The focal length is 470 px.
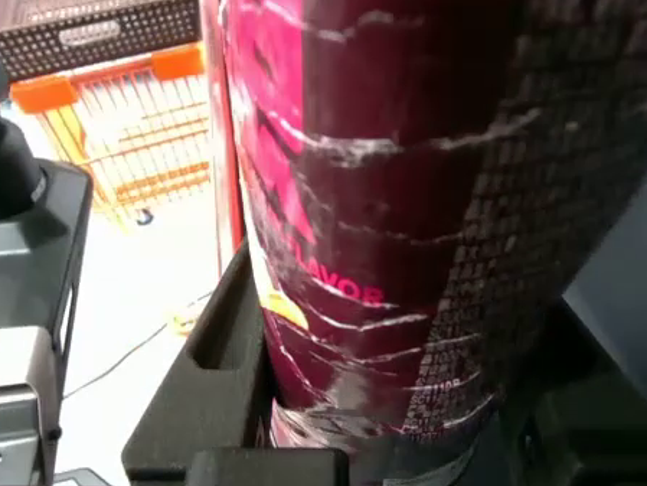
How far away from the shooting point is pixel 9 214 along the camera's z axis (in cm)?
42.4

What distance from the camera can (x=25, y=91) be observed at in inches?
24.93

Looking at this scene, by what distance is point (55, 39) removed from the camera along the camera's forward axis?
23.78 inches

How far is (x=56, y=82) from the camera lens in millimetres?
640

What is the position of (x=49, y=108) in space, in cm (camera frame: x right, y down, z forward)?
(-37.5, -18.4, 66.1)

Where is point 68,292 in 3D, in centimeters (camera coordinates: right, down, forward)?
(-21.8, 4.2, 41.2)

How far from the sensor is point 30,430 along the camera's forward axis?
33.8cm

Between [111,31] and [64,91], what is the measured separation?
0.109m

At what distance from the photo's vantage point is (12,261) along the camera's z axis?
40.9 cm

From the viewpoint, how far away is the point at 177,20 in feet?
2.104

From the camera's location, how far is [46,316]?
1.260 ft

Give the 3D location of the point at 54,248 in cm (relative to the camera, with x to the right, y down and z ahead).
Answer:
(-23.8, 0.5, 42.7)

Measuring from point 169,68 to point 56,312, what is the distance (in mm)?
427

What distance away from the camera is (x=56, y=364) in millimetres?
373
